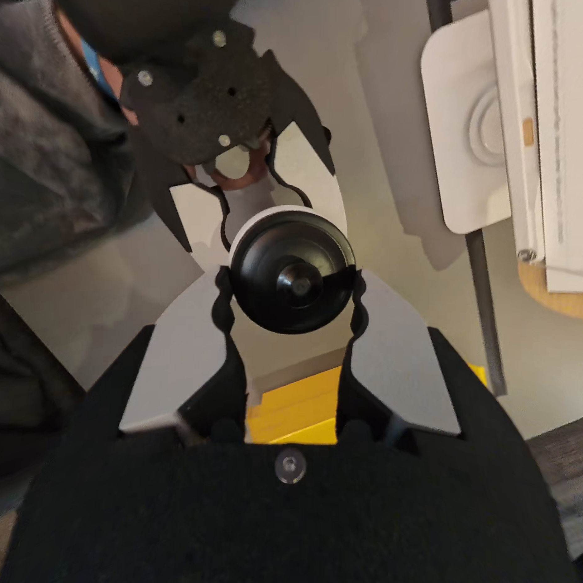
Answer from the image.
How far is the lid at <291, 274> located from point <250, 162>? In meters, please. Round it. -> 0.12 m
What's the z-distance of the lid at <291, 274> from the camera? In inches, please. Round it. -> 5 in
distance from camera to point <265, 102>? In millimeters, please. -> 136 mm
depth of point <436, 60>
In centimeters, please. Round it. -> 27 cm
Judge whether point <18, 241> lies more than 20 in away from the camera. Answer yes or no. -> no
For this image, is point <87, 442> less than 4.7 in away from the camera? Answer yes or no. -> yes
